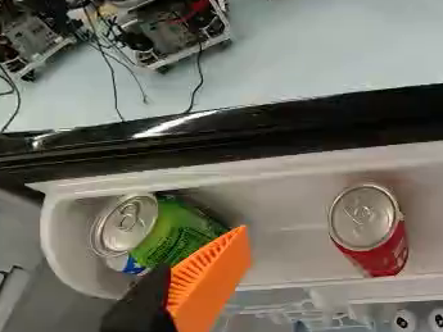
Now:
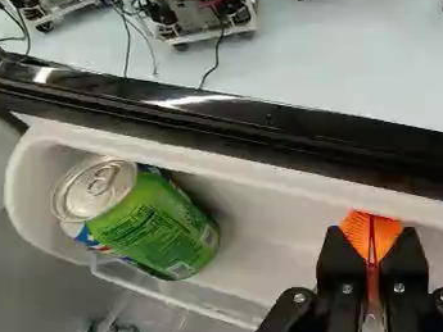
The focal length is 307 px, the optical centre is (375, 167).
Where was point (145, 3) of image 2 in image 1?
[119, 32]
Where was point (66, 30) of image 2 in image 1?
[50, 74]
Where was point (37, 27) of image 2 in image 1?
[23, 78]
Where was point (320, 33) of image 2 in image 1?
[296, 28]
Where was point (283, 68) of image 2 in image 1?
[267, 71]
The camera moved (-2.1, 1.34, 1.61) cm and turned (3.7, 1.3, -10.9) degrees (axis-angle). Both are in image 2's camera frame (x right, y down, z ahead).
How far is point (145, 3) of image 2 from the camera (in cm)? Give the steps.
Same point in image 1: (119, 32)
Lens distortion: small
With the camera's turn undone = (119, 32) rotated by (-3.7, -1.3, 10.9) degrees = (143, 7)
Shift in y = 7 − 3 = 4 px, too small to triangulate
Estimated depth ≈ 137.8 cm
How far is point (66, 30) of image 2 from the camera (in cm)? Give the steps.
Same point in image 1: (50, 74)
Lens distortion: too large to triangulate
Estimated depth ≈ 167.7 cm
